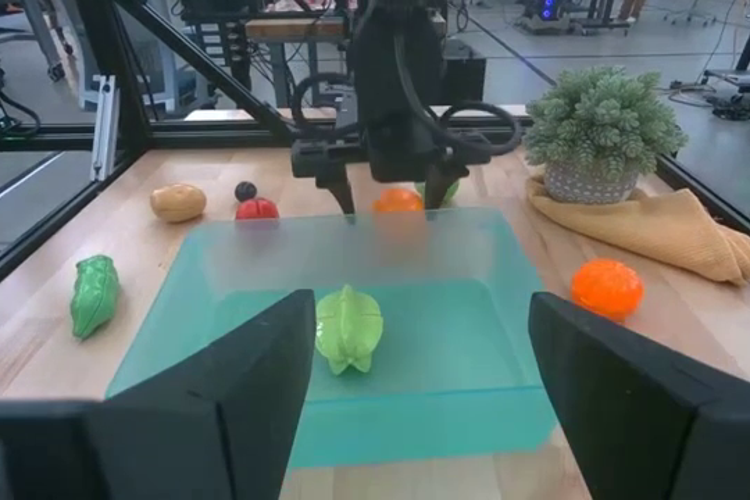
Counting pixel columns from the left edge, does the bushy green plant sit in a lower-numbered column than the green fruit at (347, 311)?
No
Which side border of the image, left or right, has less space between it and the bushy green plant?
Right
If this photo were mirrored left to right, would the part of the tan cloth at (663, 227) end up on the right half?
No
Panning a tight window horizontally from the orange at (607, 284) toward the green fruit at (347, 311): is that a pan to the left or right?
Left
